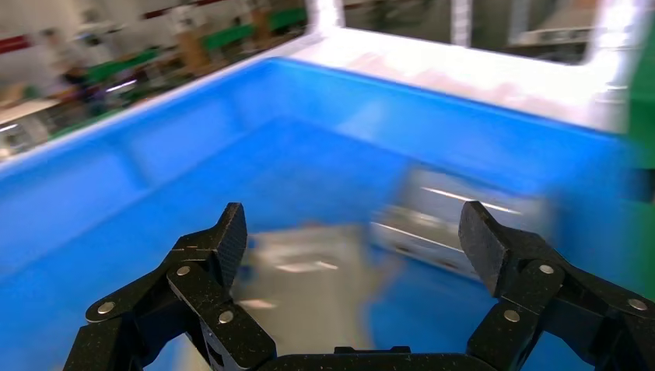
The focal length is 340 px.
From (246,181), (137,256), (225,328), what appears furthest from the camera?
(246,181)

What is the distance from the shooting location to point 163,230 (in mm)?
284

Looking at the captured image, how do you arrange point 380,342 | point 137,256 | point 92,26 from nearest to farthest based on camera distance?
point 380,342 < point 137,256 < point 92,26

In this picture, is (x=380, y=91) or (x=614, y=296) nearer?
(x=614, y=296)

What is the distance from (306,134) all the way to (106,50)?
11.352ft

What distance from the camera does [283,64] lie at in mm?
379

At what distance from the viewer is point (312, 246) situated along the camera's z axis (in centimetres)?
26.1

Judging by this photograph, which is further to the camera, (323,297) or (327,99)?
(327,99)

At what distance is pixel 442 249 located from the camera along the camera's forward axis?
0.230 meters

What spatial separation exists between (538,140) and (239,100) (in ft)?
0.949

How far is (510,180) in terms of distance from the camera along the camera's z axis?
29.9cm

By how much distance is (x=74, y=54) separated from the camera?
291.4 cm

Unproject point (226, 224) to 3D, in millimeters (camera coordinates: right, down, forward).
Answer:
(-40, 16, 135)

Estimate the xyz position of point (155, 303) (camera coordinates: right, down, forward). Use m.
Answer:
(-0.051, 0.035, 0.100)

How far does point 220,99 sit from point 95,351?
1.005ft

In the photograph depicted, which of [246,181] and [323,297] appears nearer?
[323,297]

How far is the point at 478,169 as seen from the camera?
0.312 meters

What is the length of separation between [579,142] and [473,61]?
1.179 feet

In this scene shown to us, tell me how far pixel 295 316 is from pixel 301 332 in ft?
0.040

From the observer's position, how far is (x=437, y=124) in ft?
1.041

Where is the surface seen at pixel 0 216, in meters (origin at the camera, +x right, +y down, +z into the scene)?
(-0.236, 0.022, 0.243)

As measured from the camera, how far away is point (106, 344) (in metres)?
0.079

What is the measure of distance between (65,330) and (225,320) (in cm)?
20.8
